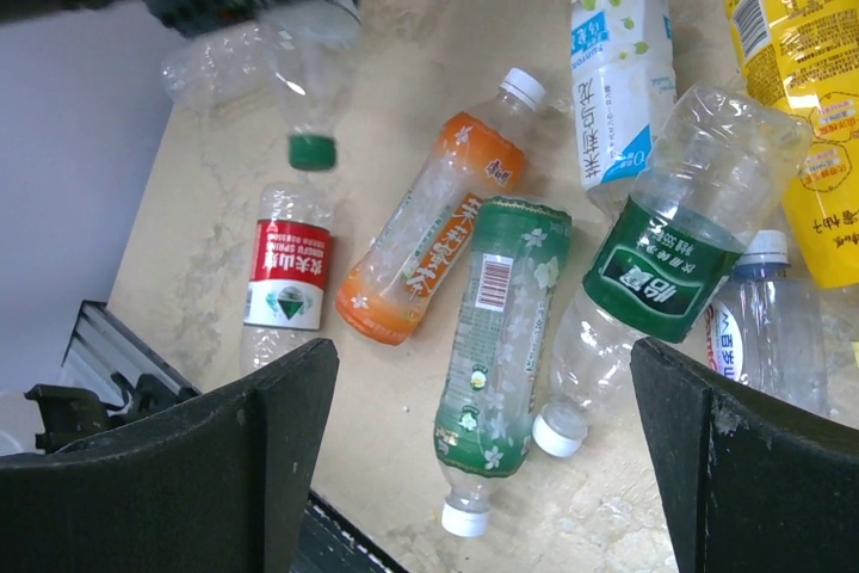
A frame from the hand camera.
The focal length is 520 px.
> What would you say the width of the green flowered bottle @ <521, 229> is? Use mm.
About 55 mm across.
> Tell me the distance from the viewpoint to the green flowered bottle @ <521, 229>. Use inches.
12.5 in or so.
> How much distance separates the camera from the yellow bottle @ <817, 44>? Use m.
About 0.242 m.
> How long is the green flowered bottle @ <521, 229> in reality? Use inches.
Estimated 8.5 in.
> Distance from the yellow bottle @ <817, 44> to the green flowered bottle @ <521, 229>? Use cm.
It's about 17.5 cm.
